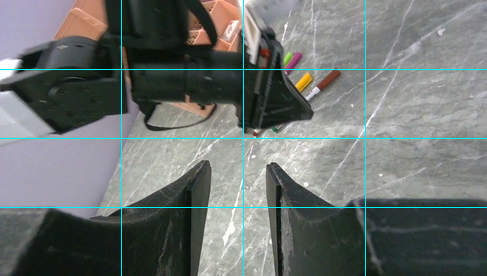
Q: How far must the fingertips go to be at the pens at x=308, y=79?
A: 31 cm
